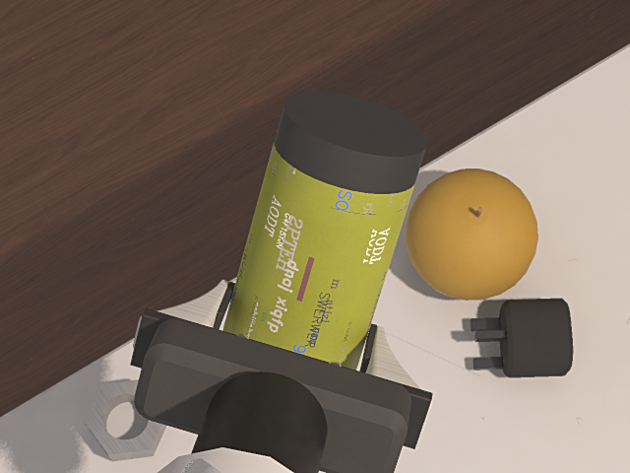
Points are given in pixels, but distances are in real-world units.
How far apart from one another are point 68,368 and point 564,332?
0.78 metres

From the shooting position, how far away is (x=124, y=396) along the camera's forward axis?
2.964 ft

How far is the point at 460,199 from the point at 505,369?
9.7 centimetres

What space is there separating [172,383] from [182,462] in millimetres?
79

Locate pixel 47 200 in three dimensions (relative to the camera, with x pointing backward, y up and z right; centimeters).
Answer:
(-162.5, 3.5, -25.9)

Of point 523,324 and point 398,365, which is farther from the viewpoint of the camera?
point 523,324

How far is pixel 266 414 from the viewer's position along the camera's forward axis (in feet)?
1.75

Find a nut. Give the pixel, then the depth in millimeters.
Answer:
(99, 420), 893 millimeters

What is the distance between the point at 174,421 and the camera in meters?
0.57

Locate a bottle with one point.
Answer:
(326,226)

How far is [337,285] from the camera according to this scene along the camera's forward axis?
614 mm

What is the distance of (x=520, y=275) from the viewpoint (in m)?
0.90

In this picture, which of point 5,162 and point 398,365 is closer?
point 398,365

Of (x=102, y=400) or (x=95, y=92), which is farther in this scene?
(x=95, y=92)

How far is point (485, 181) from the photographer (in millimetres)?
893

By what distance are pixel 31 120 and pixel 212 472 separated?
49.38 inches

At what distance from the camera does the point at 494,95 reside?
1663 mm

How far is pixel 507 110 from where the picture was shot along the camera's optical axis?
5.441ft

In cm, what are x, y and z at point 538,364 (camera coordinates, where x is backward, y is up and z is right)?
(-89.4, -6.8, 11.9)
